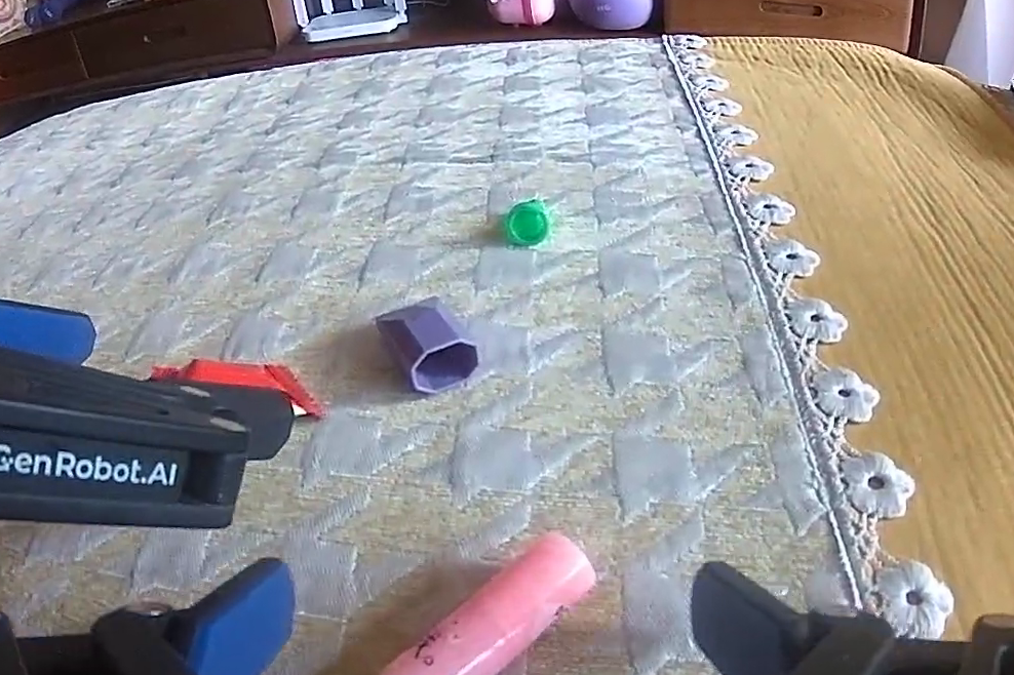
The small green cap at pixel (525, 223) sits 275 millimeters from the camera.
Comparing the purple faceted cup at pixel (429, 344) and the pink cylinder at pixel (514, 607), the more distant object is the purple faceted cup.
The physical width of the purple faceted cup at pixel (429, 344) comes out to 22 millimeters.
Straight-line distance, the small green cap at pixel (525, 223) to the purple faceted cup at pixel (429, 344): 80 millimeters.
